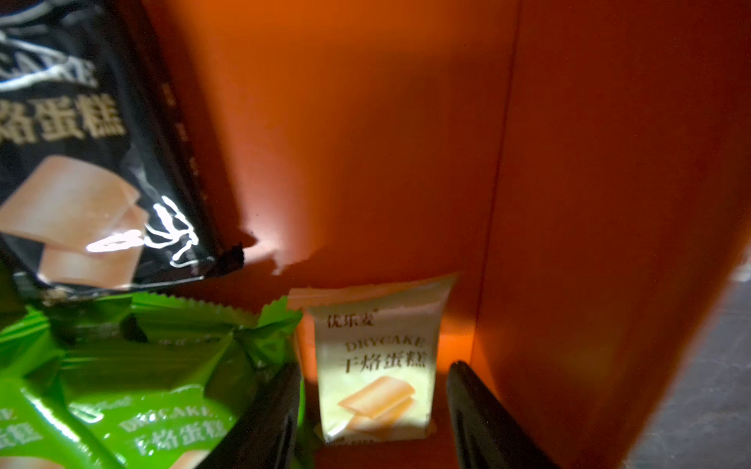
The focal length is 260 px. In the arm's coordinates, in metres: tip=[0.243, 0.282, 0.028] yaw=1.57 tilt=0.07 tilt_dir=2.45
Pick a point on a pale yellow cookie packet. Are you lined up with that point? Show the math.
Pale yellow cookie packet: at (376, 349)
Where the gripper would land: (372, 377)
Offset right in the picture ≈ 0.001 m
Offset up in the picture ≈ 0.013 m
Picture right, in the arm's axes = (cos(yaw), sin(yaw)) = (cos(1.57), sin(1.57)) = (0.001, 1.000)
Picture up, in the arm's axes = (-sin(yaw), cos(yaw)) = (-1.000, 0.001)
Move = offset right · picture right + offset up · picture up = 0.001 · (0.001, 1.000) + 0.013 · (-1.000, 0.001) = (-0.013, 0.001) m
Target = tip + move = (0.243, 0.282) + (-0.013, 0.001) = (0.230, 0.283) m
Length of the move = √((-0.013)² + 0.001²) = 0.013 m
Lined up (within 0.02 m)? 0.013 < 0.02, so yes
